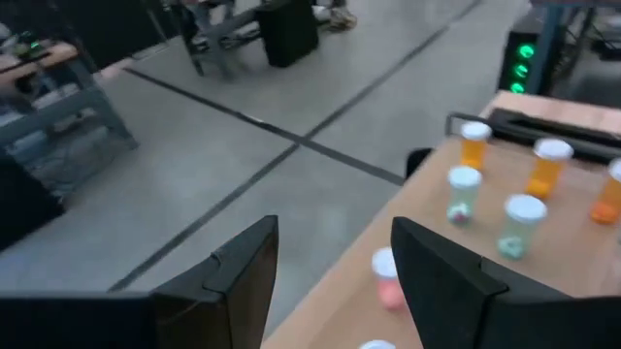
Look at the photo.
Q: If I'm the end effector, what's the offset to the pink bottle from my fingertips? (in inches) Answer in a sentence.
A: In the tool frame, the pink bottle is offset from the fingertips by 2 inches to the right, 3 inches down and 4 inches forward.
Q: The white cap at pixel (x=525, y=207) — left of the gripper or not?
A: Nope.
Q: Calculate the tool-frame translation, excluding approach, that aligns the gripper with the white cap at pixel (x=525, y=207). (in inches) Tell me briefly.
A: Go 6 inches to the right and 2 inches down.
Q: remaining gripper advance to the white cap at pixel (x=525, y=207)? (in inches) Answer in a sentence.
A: To be level with the white cap at pixel (x=525, y=207), the gripper must still advance 5 inches.
